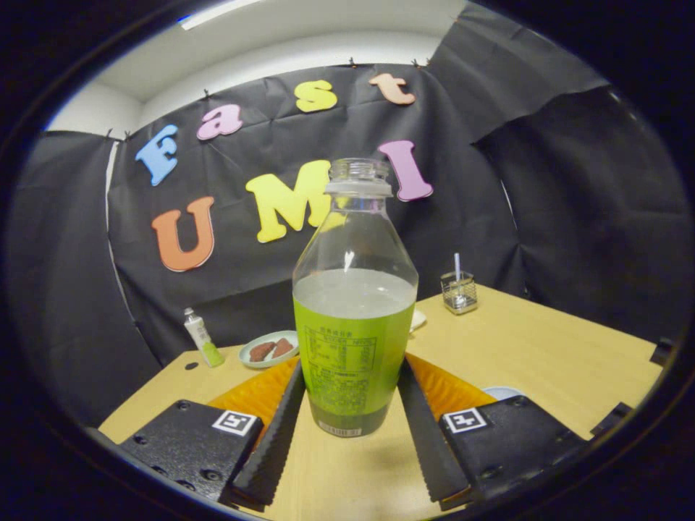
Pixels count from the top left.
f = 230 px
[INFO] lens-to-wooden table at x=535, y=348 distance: 10.2 inches
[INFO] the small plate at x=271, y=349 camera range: 21.9 inches
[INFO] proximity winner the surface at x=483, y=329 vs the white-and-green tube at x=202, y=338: The surface at x=483, y=329
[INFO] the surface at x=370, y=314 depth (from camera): 3.3 inches
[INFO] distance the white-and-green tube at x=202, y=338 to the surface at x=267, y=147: 31.7 inches
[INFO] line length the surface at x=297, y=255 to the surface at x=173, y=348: 28.4 inches
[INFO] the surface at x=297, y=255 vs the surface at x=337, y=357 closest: The surface at x=337, y=357
